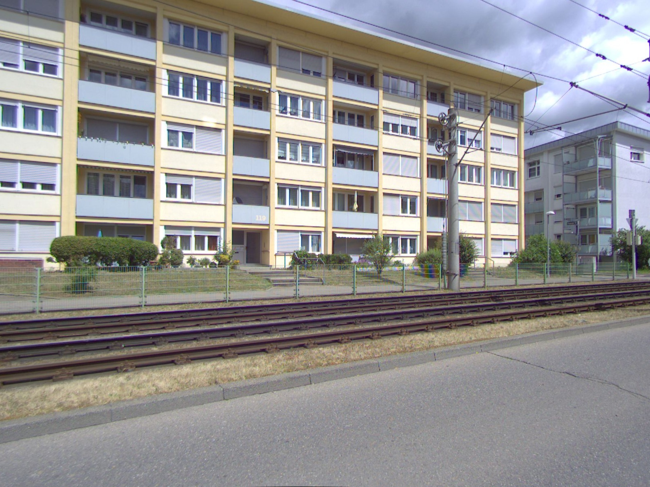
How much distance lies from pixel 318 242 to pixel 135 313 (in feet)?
51.4

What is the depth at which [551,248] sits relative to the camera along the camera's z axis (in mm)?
28162

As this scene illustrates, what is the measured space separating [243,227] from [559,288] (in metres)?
16.1

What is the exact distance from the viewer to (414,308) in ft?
35.5

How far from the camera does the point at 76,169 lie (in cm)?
1927

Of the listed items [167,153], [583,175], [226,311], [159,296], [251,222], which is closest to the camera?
[226,311]

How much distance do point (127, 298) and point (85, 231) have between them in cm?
762

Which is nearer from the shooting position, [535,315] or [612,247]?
[535,315]

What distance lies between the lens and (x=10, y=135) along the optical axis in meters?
17.2

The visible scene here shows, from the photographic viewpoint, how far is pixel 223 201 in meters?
21.7

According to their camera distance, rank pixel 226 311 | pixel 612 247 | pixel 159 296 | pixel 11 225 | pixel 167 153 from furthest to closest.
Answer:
1. pixel 612 247
2. pixel 167 153
3. pixel 11 225
4. pixel 159 296
5. pixel 226 311

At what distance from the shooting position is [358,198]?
28.1 m

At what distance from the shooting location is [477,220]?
102 ft

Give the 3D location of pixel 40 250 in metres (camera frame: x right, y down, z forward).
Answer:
(-13.10, 0.29, 17.69)

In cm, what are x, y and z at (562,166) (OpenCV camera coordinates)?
(2497, -778, 4373)

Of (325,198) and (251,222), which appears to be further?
(325,198)

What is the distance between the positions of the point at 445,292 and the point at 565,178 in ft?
126

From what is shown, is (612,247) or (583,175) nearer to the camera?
(612,247)

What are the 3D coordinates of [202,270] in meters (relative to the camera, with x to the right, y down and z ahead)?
(-5.60, 1.17, 17.90)

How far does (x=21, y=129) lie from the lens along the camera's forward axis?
17462mm

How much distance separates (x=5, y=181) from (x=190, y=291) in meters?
11.8

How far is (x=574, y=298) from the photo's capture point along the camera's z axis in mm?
14515

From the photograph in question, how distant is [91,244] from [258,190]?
988 cm
